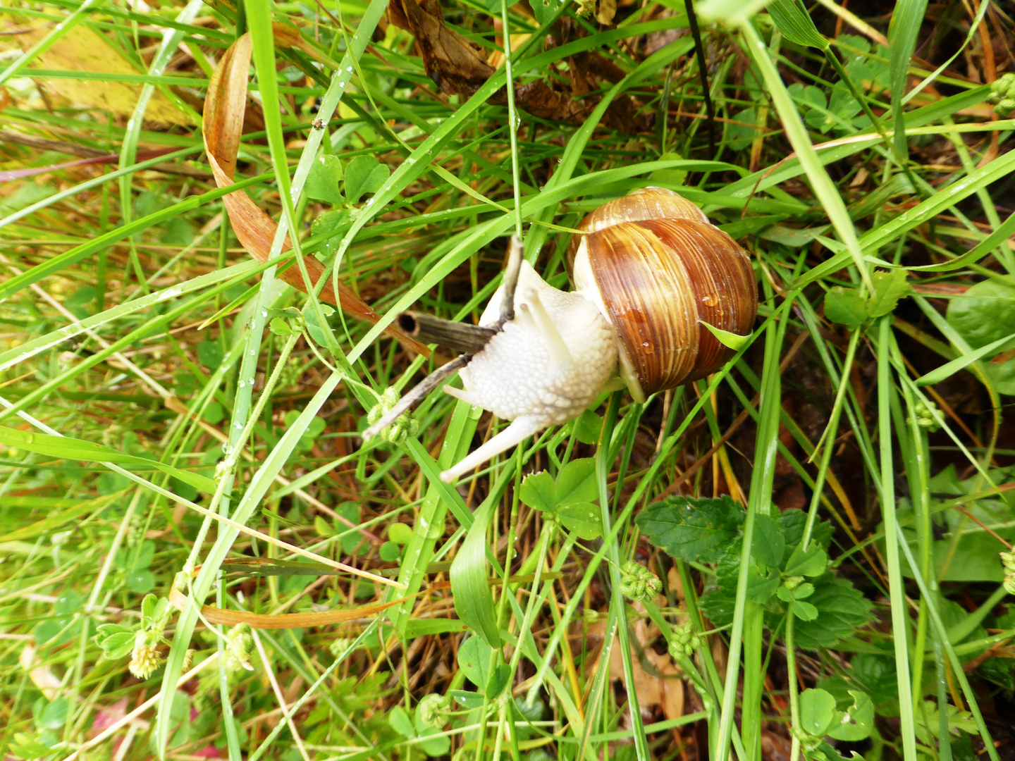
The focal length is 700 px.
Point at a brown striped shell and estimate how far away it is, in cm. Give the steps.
Position in the image: (663, 285)
Edge pixels: (620, 198), (705, 375)
Span in pixels = √((705 − 620)² + (375 − 198)²) = 196 px
True span ≈ 4.3 cm
Depth = focal length × true span / span in pixels = 700 × 4.3 / 196 = 15.4 cm
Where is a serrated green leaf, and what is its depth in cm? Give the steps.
Position in the image: (692, 527)
Edge pixels: (638, 526), (740, 527)
Span in pixels = √((740 − 638)² + (527 − 526)²) = 102 px
True span ≈ 2.4 cm
Depth = focal length × true span / span in pixels = 700 × 2.4 / 102 = 16.5 cm
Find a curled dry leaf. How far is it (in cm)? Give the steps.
Position in the image: (241, 204)
Edge pixels: (210, 85), (420, 353)
Span in pixels = √((420 − 210)² + (353 − 85)²) = 340 px
True span ≈ 7.7 cm
Depth = focal length × true span / span in pixels = 700 × 7.7 / 340 = 15.9 cm
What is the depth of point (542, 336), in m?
0.147
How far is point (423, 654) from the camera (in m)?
0.230
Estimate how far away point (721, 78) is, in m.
0.201
